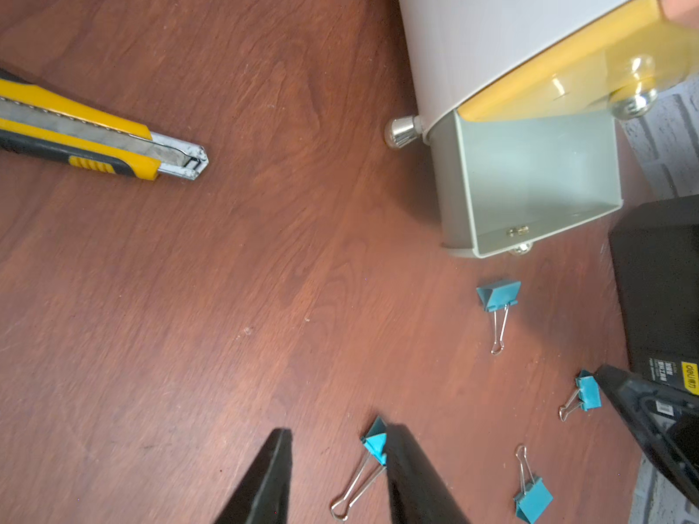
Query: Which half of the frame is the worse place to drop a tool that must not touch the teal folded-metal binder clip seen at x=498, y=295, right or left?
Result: right
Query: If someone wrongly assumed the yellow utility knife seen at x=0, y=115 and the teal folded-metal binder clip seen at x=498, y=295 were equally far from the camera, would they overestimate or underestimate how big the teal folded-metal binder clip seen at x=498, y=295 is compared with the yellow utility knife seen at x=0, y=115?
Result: underestimate
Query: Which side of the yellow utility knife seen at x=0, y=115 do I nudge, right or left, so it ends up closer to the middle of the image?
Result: left
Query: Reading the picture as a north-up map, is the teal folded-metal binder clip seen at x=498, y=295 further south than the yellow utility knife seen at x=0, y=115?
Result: yes
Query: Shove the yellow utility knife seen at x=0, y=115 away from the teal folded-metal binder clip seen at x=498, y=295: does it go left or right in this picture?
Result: left
